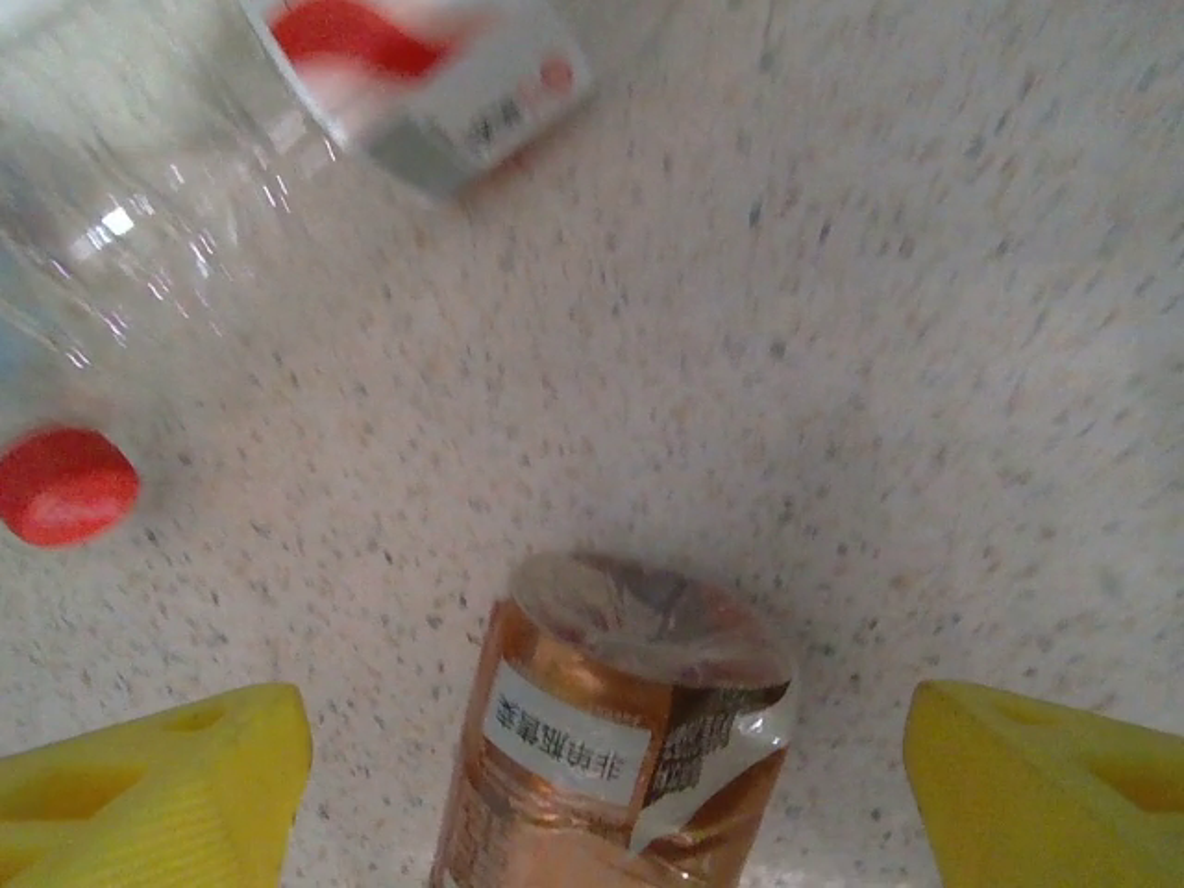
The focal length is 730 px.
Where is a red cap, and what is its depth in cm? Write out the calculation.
Pixel: (67, 481)
Endpoints: (69, 428), (69, 544)
Size in the image = 544 − 428 = 116 px
Real size ≈ 3.0 cm
Depth = focal length × real size ÷ size in the image = 730 × 3.0 ÷ 116 = 18.9 cm
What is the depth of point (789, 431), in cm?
16.4
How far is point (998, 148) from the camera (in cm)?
15.3
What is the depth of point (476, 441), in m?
0.187
